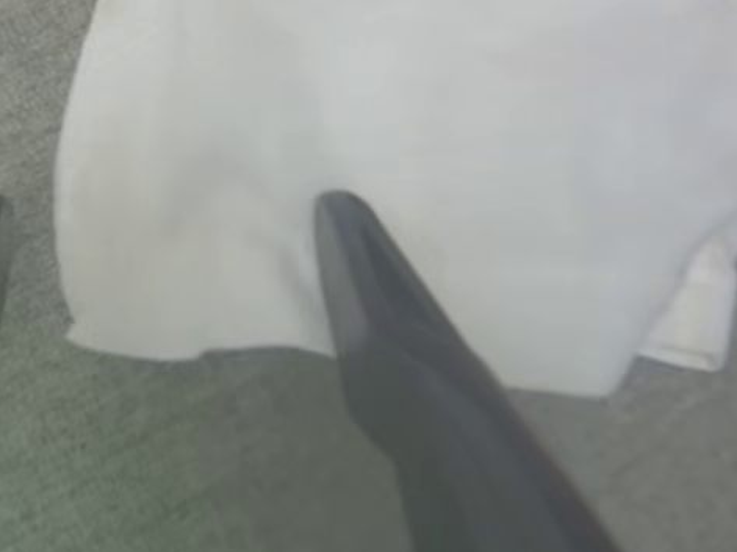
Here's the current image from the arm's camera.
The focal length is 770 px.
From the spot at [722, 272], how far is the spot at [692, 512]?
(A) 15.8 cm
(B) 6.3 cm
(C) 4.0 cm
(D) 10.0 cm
(C) 4.0 cm
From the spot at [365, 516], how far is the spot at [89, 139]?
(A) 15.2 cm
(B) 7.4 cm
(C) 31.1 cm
(B) 7.4 cm
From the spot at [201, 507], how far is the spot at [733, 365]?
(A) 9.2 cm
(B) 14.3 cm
(A) 9.2 cm
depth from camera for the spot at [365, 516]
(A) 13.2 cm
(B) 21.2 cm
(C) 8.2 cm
(A) 13.2 cm
